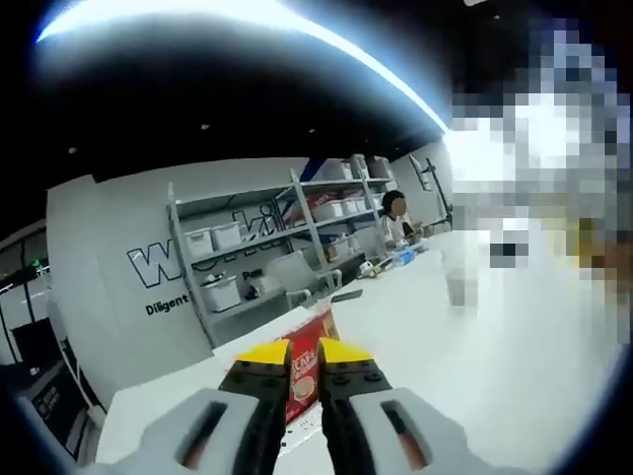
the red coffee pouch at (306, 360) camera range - 0.35 metres
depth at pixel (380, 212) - 3.84 metres
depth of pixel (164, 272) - 1.92 metres
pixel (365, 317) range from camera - 0.70 metres
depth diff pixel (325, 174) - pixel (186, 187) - 1.60 metres
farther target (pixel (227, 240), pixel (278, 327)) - pixel (227, 240)
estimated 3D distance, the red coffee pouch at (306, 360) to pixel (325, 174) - 3.82 metres
